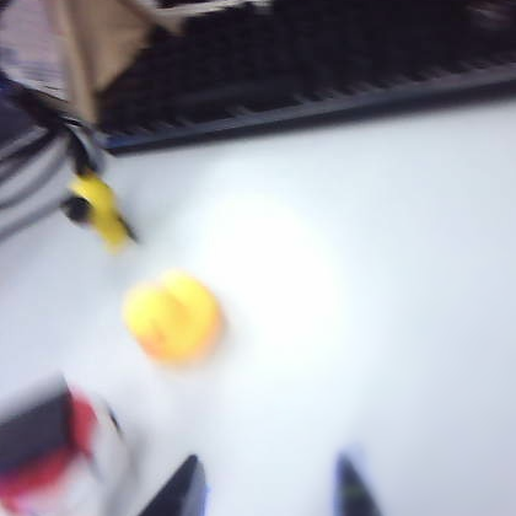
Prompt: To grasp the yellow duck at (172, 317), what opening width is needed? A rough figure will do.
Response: 4 centimeters

